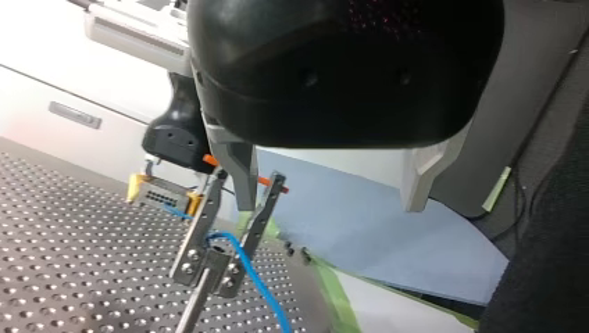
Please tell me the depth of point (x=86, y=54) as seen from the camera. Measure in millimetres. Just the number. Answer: 1022
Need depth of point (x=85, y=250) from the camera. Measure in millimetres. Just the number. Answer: 395
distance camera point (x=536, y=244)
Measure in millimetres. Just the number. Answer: 650
